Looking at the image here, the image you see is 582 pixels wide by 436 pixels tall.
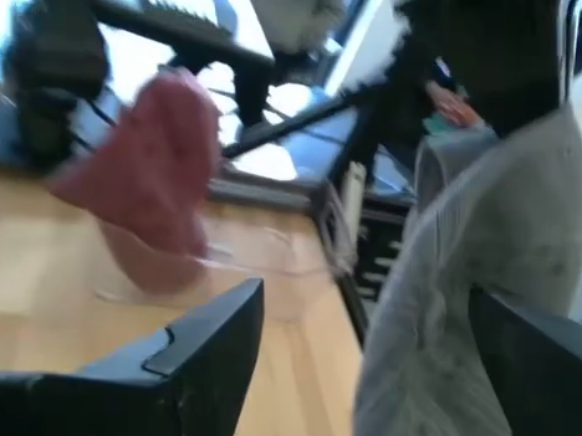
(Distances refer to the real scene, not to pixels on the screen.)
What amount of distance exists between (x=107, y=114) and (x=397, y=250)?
1.664ft

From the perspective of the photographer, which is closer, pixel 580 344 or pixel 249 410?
pixel 580 344

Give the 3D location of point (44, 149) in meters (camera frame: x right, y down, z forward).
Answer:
(-0.267, -0.074, 0.463)

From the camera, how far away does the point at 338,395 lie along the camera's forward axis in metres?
0.421

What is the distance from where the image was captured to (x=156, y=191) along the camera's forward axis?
0.334 meters

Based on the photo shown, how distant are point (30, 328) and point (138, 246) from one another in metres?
0.115

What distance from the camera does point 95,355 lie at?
0.359 meters

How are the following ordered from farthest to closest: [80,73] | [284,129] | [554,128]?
[284,129] → [80,73] → [554,128]

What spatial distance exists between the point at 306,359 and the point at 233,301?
0.381m

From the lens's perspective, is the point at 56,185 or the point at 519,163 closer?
the point at 519,163

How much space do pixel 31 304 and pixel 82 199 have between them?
134mm

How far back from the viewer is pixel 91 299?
1.299 ft

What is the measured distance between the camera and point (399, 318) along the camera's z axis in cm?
11.4

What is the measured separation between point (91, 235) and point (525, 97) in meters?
0.440

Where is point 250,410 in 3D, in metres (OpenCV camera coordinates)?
(-0.036, 0.178, 0.372)

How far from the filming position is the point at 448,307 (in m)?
0.112

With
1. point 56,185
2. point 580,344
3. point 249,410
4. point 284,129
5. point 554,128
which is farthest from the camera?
point 284,129

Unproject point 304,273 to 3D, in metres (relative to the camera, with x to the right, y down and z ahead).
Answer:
(0.019, 0.075, 0.539)

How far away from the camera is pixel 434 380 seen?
0.116m

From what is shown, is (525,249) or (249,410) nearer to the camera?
(525,249)

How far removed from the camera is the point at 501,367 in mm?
82

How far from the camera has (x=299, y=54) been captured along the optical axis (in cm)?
220.4
